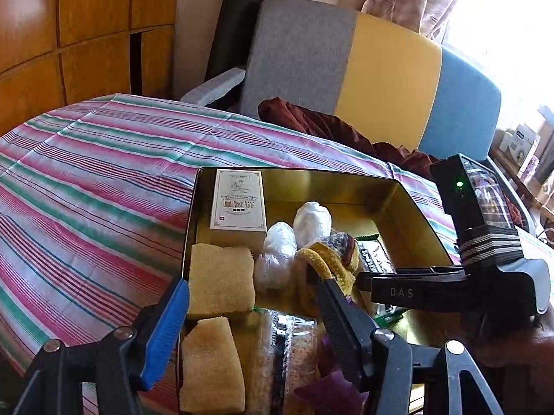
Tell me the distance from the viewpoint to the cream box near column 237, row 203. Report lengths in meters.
Maybe 0.252 meters.
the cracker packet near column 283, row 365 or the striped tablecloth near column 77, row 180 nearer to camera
The cracker packet.
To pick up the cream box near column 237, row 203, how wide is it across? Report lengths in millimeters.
About 51 millimeters.
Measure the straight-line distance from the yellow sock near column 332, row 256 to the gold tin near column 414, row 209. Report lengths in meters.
Around 0.164 meters, point to point.
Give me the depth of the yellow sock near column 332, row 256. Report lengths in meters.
0.217 meters or so.
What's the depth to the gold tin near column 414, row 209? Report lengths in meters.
The camera is 0.288 meters from the gold tin near column 414, row 209.
